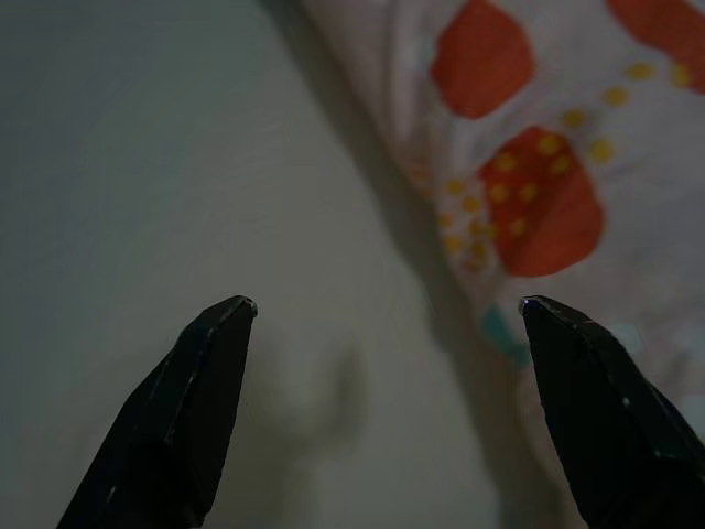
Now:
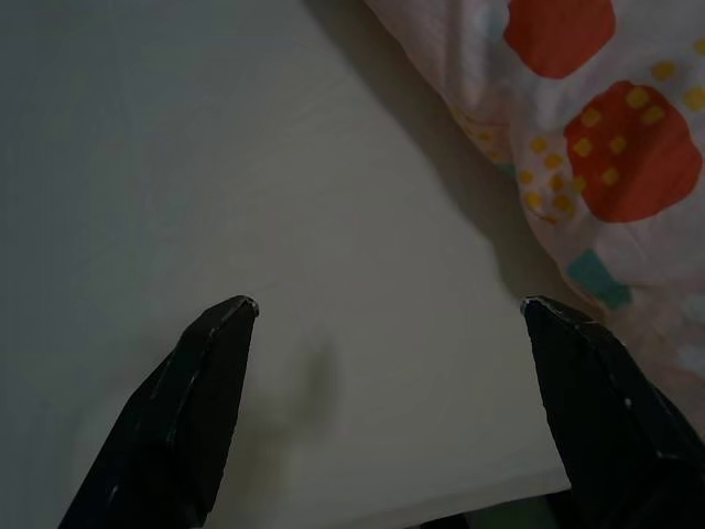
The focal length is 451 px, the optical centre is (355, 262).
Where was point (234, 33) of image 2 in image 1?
[210, 53]
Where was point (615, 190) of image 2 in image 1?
[522, 241]
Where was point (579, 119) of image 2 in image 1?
[493, 163]
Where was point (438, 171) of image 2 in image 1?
[386, 203]
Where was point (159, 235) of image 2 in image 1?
[107, 247]
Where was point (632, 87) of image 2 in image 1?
[545, 134]
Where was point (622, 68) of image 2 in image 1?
[537, 113]
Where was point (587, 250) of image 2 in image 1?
[495, 303]
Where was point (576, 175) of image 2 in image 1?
[492, 222]
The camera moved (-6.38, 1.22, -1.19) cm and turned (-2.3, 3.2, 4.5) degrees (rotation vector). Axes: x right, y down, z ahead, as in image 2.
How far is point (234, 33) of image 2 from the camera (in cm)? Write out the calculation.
Same point in image 1: (210, 53)
Lens distortion: small
Without the rotation = (210, 53) rotated by (2.3, -3.2, -4.5) degrees = (161, 40)
Parallax in x = 161 - 234 = -73 px
Pixels from centre = 161 - 355 = -194 px
Depth = (focal length × move right - pixels from centre × move ahead) / parallax = (451 × (-6.38) - (-194) × (-1.19)) / (-73) = (-2877.38 - 230.86) / (-73) = -3108.24 / (-73) = 42.6 cm
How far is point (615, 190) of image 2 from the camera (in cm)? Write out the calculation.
Same point in image 1: (522, 241)
Lens distortion: small
Without the rotation = (522, 241) rotated by (2.3, -3.2, -4.5) degrees = (492, 212)
Parallax in x = 492 - 615 = -123 px
Pixels from centre = 492 - 355 = 137 px
Depth = (focal length × move right - pixels from centre × move ahead) / parallax = (451 × (-6.38) - 137 × (-1.19)) / (-123) = (-2877.38 - (-163.03)) / (-123) = -2714.35 / (-123) = 22.1 cm
